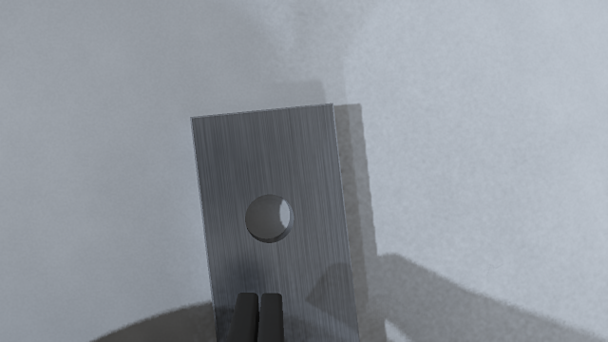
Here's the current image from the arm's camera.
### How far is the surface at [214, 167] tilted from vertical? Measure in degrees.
90°

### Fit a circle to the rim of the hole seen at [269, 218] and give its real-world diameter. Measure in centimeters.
1.4 centimeters

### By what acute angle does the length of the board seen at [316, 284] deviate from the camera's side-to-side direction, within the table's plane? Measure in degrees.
83°

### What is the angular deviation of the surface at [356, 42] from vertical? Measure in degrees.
90°

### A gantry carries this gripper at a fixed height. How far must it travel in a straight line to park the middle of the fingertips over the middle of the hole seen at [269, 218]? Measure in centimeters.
2.1 centimeters

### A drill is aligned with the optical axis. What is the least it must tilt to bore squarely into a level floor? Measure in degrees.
9°

